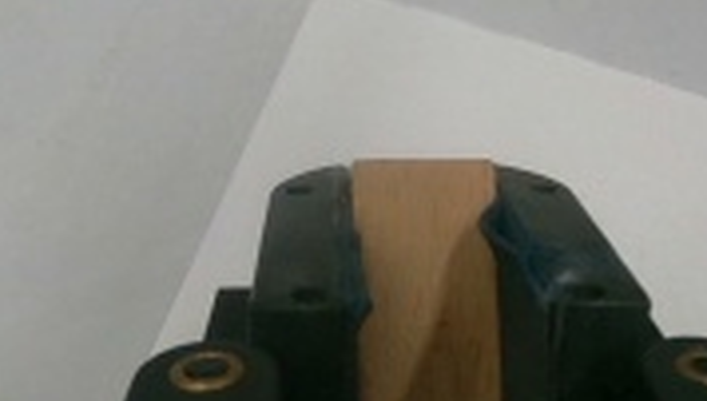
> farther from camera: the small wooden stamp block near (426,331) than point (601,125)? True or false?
false
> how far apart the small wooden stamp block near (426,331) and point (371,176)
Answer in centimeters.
1.9
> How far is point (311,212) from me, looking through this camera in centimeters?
9.9
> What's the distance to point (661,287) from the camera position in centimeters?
17.3
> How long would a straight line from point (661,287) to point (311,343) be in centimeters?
11.3
